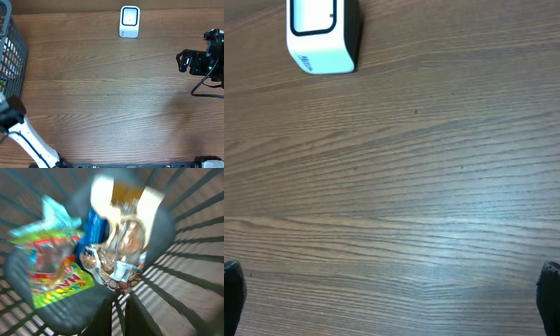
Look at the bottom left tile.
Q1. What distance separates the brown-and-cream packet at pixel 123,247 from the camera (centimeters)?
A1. I'd estimate 30.0 cm.

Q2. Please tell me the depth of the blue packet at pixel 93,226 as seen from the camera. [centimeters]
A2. The depth is 30.8 cm.

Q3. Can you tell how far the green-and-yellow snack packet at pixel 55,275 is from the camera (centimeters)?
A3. 29.5 cm from the camera.

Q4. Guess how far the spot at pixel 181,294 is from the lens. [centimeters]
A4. Close to 37.1 cm.

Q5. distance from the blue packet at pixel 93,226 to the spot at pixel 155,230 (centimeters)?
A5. Looks like 14.4 cm.

